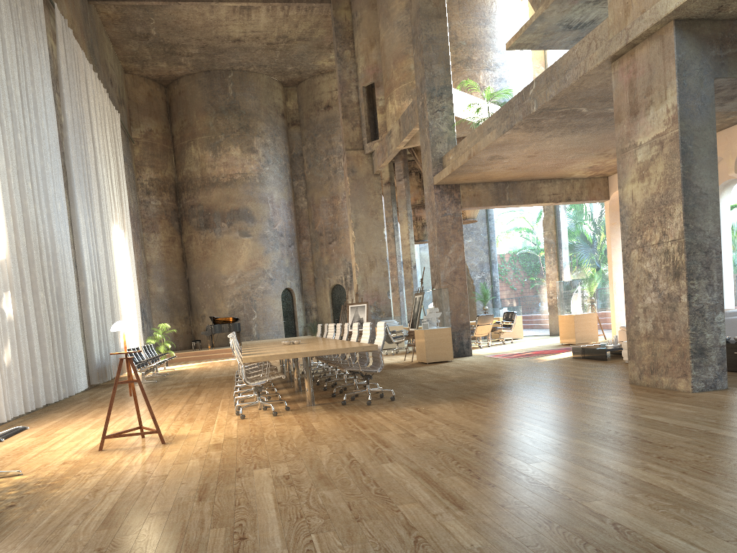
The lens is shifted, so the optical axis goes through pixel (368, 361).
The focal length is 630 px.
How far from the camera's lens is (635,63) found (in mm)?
7115

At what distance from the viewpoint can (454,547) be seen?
9.73ft

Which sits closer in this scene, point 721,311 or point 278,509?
point 278,509

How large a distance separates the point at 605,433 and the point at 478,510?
2.15 meters

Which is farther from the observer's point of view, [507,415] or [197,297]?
[197,297]

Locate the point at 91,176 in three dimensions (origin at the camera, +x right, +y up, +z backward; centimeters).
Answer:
(-705, 472, -1611)

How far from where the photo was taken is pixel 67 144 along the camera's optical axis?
1427 cm

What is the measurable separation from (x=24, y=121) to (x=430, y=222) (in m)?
8.22

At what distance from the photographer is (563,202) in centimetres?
1461

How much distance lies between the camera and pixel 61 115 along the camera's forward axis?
14420 mm

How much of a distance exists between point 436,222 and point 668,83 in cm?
757

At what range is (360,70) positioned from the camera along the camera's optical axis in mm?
20240

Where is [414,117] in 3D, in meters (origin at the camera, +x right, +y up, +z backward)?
(1.15, 6.08, -15.70)

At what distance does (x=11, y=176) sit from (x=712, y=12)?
32.3 ft

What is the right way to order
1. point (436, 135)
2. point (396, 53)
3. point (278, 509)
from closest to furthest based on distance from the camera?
point (278, 509) → point (436, 135) → point (396, 53)

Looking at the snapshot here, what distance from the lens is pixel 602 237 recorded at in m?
35.0

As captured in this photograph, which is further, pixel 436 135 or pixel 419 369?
pixel 436 135

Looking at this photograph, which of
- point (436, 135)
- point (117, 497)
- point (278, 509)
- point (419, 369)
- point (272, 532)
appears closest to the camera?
point (272, 532)

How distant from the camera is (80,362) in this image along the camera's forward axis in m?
13.4

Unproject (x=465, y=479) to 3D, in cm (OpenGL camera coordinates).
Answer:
(63, -77, -411)

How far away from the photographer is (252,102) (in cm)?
2621

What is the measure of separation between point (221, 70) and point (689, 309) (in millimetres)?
24052

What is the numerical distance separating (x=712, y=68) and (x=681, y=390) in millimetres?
3385
